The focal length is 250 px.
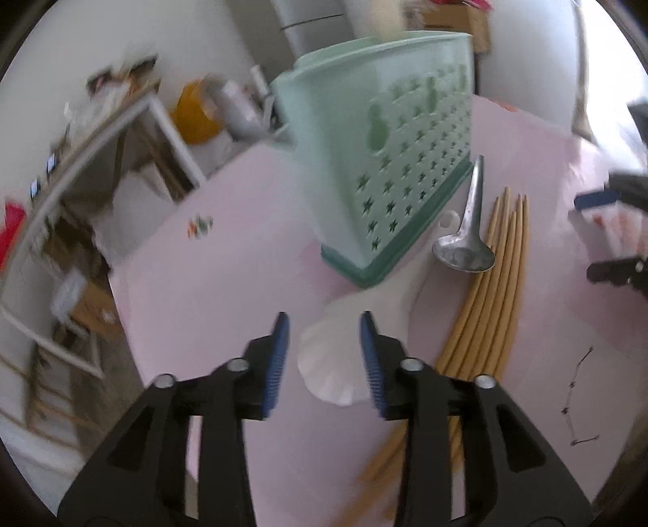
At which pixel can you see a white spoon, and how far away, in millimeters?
(335,365), 147 millimeters

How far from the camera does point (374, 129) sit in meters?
0.121

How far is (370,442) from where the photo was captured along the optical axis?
0.111 m

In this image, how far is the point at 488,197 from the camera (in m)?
0.189

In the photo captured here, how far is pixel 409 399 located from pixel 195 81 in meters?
1.935

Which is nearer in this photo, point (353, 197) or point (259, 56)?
point (353, 197)

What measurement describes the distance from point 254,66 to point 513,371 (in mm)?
2147

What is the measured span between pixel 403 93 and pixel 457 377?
6.78 inches

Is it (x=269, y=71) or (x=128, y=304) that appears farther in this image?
(x=269, y=71)

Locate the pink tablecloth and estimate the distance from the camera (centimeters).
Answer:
[211,292], 21.4 centimeters

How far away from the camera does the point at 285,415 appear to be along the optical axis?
5.24 inches

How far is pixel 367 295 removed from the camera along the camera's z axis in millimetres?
170

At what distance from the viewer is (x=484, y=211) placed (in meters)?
0.181

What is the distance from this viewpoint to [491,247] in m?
0.159

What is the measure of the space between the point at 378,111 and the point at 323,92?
0.127ft

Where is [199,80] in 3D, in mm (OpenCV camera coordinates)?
(-957, -1348, 1350)

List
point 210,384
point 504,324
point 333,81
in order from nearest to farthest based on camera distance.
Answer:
point 210,384
point 333,81
point 504,324

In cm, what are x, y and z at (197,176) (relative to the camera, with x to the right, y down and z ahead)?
(-44.7, -28.5, 75.4)

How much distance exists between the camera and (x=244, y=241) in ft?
0.795
